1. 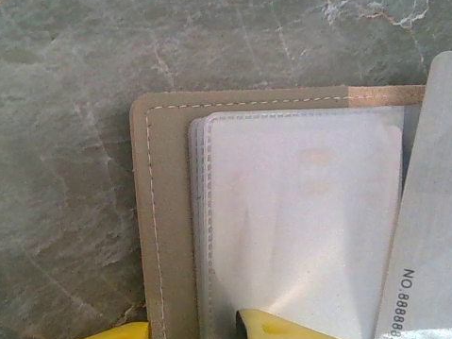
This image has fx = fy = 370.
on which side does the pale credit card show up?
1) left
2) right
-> 2
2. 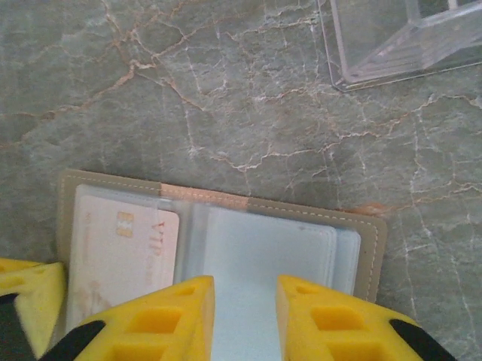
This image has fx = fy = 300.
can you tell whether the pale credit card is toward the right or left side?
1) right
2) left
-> 2
